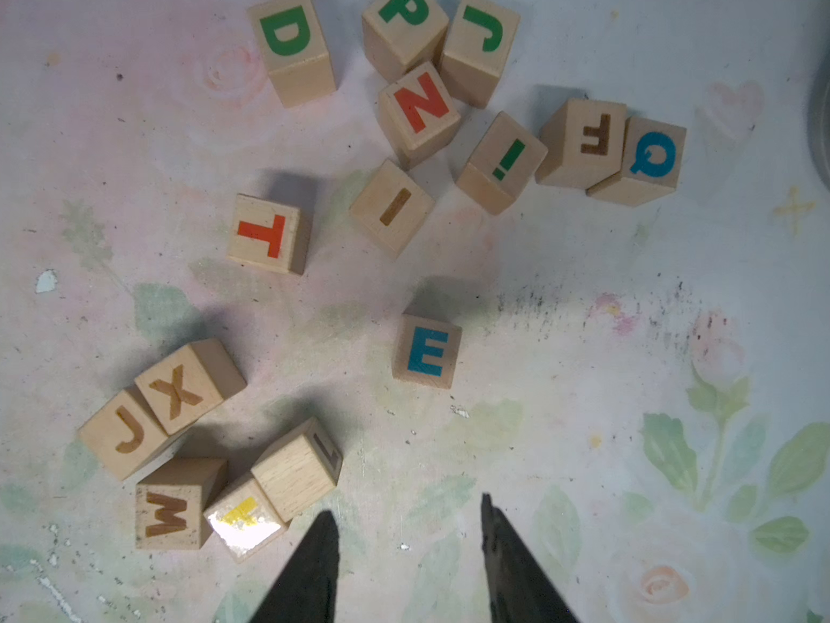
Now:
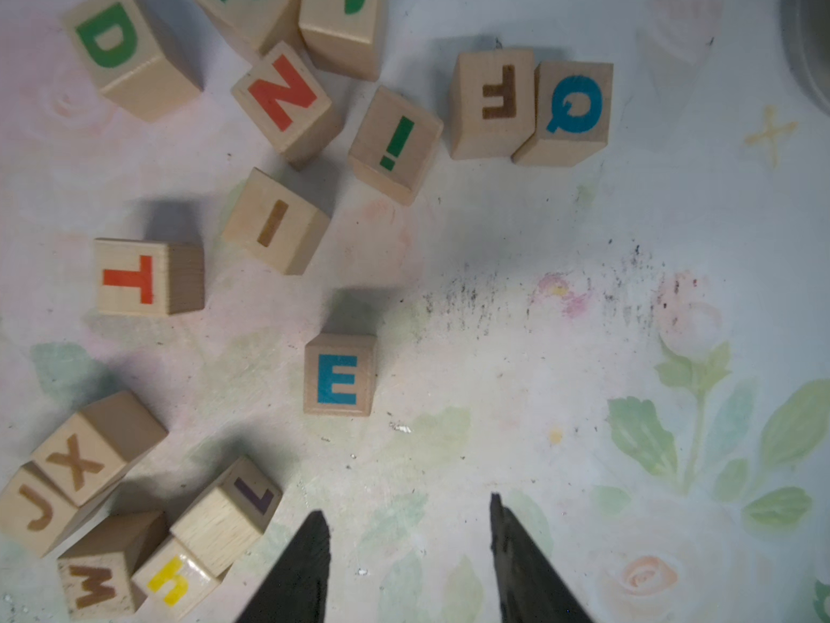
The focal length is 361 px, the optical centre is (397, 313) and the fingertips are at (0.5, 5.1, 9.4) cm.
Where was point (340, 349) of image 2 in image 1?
[435, 325]
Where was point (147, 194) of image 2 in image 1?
[271, 166]
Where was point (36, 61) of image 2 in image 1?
[196, 39]
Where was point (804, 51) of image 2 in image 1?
[824, 147]
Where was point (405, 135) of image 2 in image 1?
[516, 154]
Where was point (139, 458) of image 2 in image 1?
[223, 402]
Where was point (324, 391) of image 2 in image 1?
[415, 360]
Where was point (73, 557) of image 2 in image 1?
[152, 485]
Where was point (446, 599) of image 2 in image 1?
[478, 584]
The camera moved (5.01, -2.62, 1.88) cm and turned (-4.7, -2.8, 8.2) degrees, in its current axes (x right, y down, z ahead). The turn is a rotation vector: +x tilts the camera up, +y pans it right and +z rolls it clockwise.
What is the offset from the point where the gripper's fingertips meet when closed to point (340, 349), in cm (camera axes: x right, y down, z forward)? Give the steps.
Same point in image 1: (435, 325)
Lens distortion: small
Without the rotation = (435, 325) rotated by (4.7, 2.8, -8.2) degrees = (452, 289)
Parallax in x = 452 − 340 = 112 px
Pixels from centre = 452 − 397 = 55 px
Depth = (focal length × move right − pixels from centre × move ahead) ÷ parallax = (361 × 5.01 − 55 × 1.88) ÷ 112 = (1808.61 − 103.4) ÷ 112 = 1705.21 ÷ 112 = 15.2 cm
Right of the camera = (x − centre x) × depth ÷ focal length = (340 − 397) × 15.2 ÷ 361 = -2.4 cm
Down from the camera = (y − centre y) × depth ÷ focal length = (349 − 313) × 15.2 ÷ 361 = 1.5 cm
From the fingertips = (right, down, depth) − fingertips = (-2.4, 1.5, 15.2) − (0.5, 5.1, 9.4) = (-2.9, -3.6, 5.8) cm
Would the fingertips close on that exact spot? no
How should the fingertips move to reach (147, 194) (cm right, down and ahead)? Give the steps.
Same point in image 1: (271, 166)
Lens distortion: small
Without the rotation = (271, 166) rotated by (4.7, 2.8, -8.2) degrees = (264, 152)
Parallax in x = 264 − 147 = 117 px
Pixels from centre = 264 − 397 = -133 px
Depth = (focal length × move right − pixels from centre × move ahead) ÷ parallax = (361 × 5.01 − (-133) × 1.88) ÷ 117 = (1808.61 − (-250.04)) ÷ 117 = 2058.65 ÷ 117 = 17.6 cm
Right of the camera ≈ -12.2 cm
Down from the camera ≈ -5.4 cm
From the fingertips = (right, down, depth) − fingertips = (-12.2, -5.4, 17.6) − (0.5, 5.1, 9.4) = (-12.7, -10.5, 8.2) cm
Would the fingertips close on that exact spot? no
